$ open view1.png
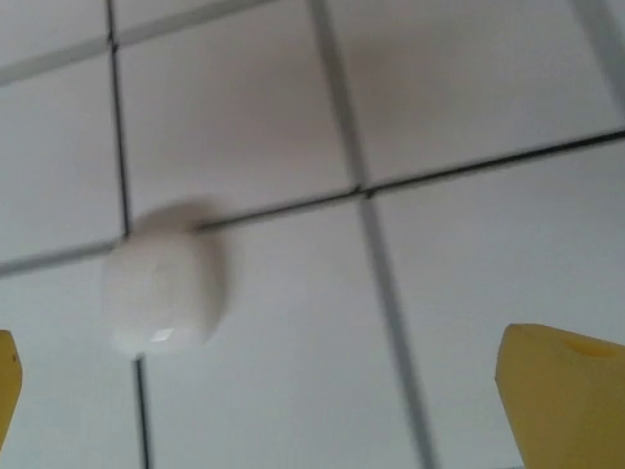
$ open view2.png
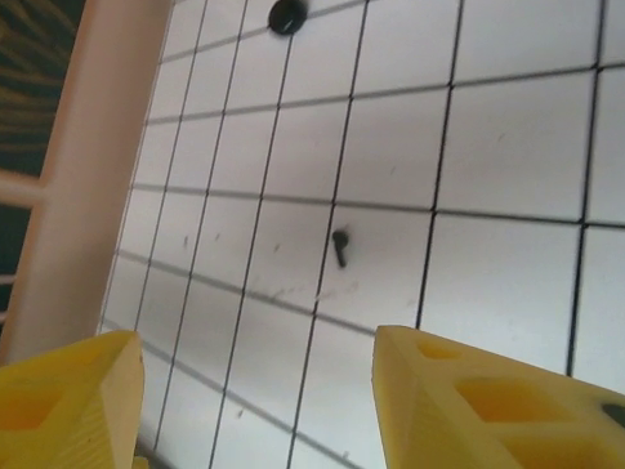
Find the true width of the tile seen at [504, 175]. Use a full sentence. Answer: A grasp on the tile seen at [504, 175] requires a jaw opening of about 9.3 cm.
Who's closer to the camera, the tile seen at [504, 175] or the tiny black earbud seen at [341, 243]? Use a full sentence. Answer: In this photo, of the tile seen at [504, 175] and the tiny black earbud seen at [341, 243], the one closer to the camera is the tile.
